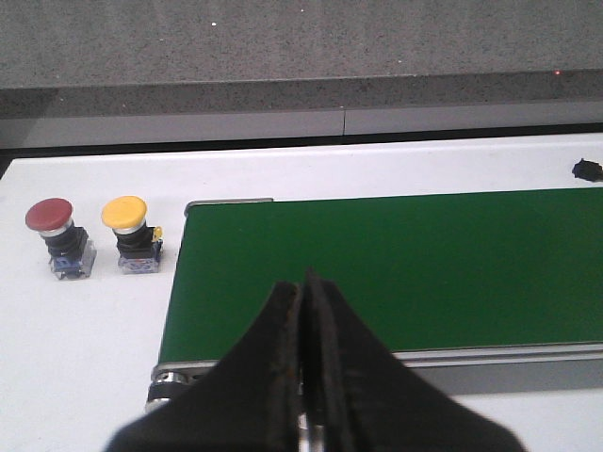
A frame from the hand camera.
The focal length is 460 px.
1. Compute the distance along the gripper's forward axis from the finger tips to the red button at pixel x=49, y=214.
around 27.9 cm
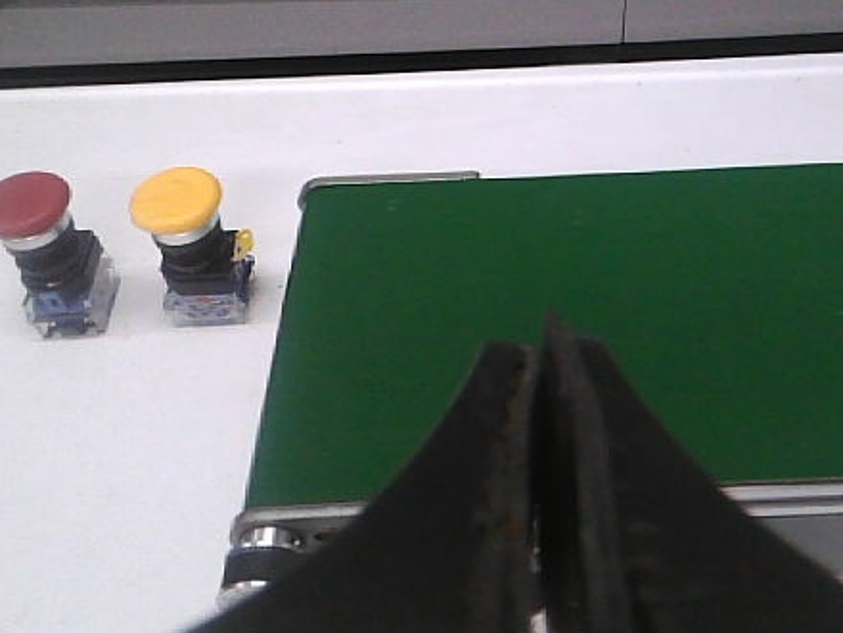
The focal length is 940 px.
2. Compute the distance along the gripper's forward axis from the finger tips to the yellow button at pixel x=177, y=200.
around 28.0 cm
